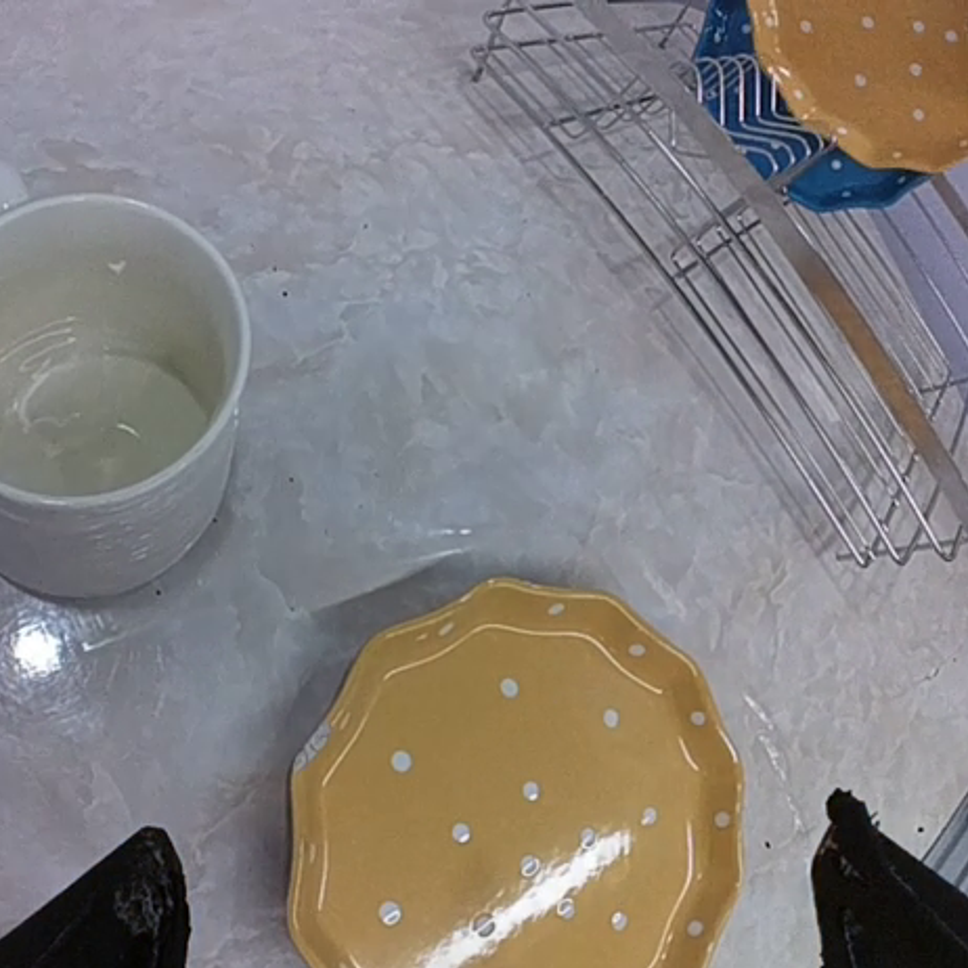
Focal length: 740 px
gripper advance to level with the cream mug @ (82, 330) (centimeters): 16.3
the yellow plate @ (516, 786) depth (from camera) (centimeters): 25.8
the yellow plate @ (516, 786) L-R distance from jaws (centimeters): right 1.0
fingertip-to-cream mug @ (82, 330) lateral offset (centimeters): left 13.8
tool-frame up/down offset to the cream mug @ (82, 330) (centimeters): up 4.3
